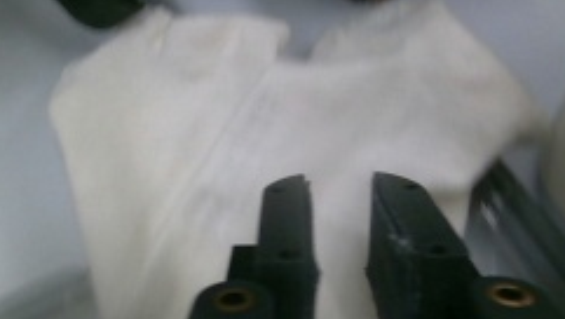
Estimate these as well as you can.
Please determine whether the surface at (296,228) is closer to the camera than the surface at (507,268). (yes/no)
yes

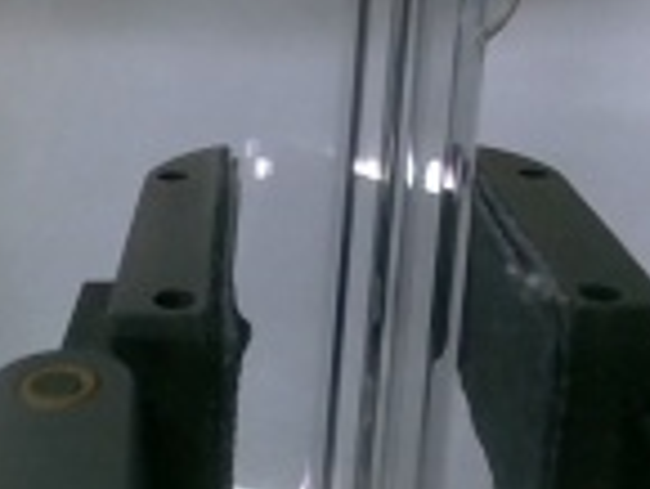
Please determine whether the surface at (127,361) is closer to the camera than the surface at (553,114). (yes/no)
yes

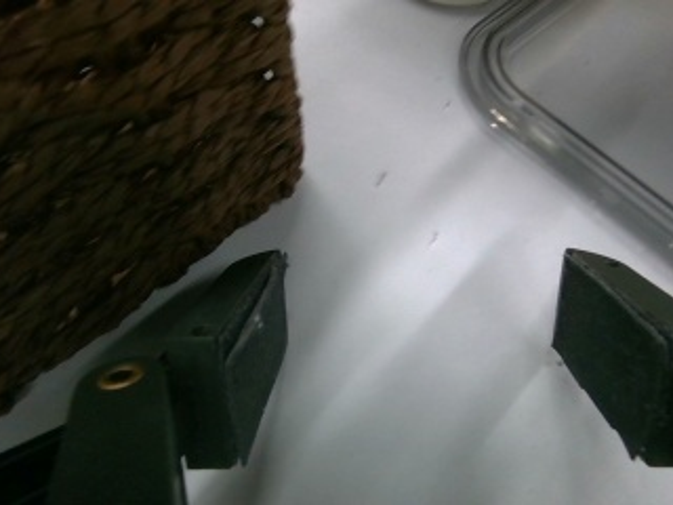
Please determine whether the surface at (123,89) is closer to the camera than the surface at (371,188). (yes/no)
yes

